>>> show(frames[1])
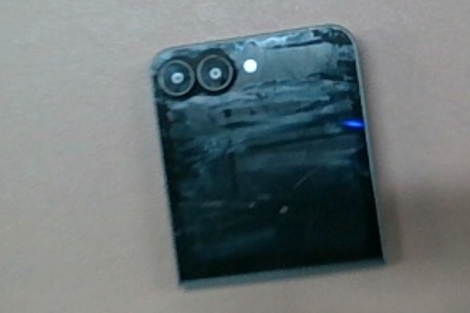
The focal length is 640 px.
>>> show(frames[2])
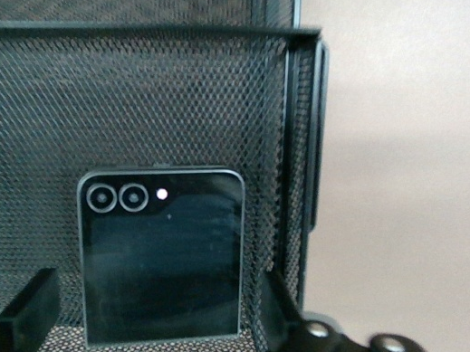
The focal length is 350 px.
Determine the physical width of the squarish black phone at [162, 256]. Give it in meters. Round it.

0.08

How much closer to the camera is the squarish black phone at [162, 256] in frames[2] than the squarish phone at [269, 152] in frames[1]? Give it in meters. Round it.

0.04

